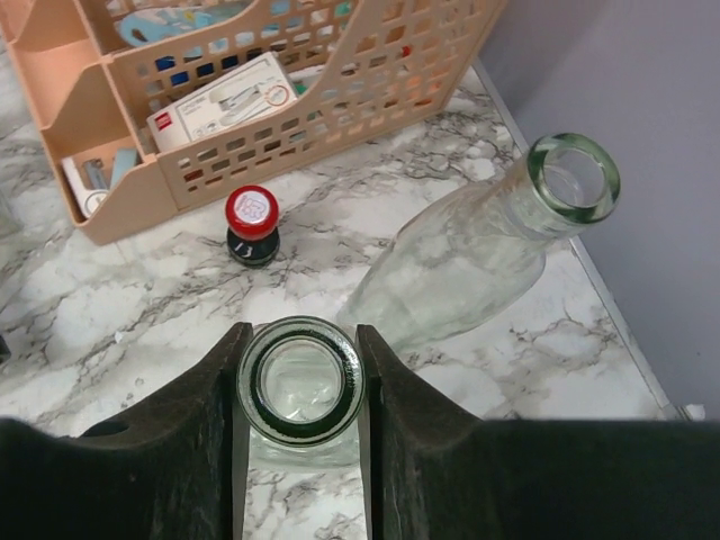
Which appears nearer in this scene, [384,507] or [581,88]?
[384,507]

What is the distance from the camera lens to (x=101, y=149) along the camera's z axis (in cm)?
37.5

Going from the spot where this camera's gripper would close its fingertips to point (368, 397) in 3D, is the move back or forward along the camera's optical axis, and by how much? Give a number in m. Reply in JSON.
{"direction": "back", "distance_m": 0.044}

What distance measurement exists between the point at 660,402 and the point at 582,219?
358 mm

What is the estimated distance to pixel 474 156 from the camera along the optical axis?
0.445 metres

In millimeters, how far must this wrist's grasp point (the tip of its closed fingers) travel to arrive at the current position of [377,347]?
33

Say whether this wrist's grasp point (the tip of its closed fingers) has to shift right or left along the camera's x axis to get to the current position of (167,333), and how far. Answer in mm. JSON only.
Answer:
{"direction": "left", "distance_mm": 129}

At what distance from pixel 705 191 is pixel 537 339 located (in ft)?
0.525

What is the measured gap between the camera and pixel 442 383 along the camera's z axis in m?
0.383

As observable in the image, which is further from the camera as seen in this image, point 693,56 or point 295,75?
point 295,75

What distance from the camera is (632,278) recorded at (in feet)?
1.485

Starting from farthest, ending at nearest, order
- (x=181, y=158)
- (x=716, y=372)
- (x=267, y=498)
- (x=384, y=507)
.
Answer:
1. (x=716, y=372)
2. (x=267, y=498)
3. (x=181, y=158)
4. (x=384, y=507)

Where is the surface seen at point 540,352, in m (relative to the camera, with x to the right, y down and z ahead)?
(0.145, 0.067, 0.404)

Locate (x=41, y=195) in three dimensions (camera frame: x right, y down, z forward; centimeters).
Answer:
(-25.0, -5.9, 36.5)

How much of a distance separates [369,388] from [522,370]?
324 millimetres

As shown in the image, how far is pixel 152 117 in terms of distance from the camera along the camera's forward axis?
36.2 centimetres

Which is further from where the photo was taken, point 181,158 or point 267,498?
point 267,498

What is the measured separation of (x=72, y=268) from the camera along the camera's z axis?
354 millimetres

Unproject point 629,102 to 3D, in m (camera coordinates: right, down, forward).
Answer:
(0.211, -0.131, 0.396)

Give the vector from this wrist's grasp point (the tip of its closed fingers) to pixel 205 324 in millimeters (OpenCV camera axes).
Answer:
(-102, 21, 213)

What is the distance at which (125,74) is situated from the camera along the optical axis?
0.327 m

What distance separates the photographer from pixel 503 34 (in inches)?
19.23

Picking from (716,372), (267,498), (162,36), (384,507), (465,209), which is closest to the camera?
(384,507)

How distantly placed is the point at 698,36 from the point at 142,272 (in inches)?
16.59

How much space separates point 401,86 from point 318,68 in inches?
3.71

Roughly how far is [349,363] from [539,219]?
0.232 ft

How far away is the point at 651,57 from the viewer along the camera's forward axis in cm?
36.9
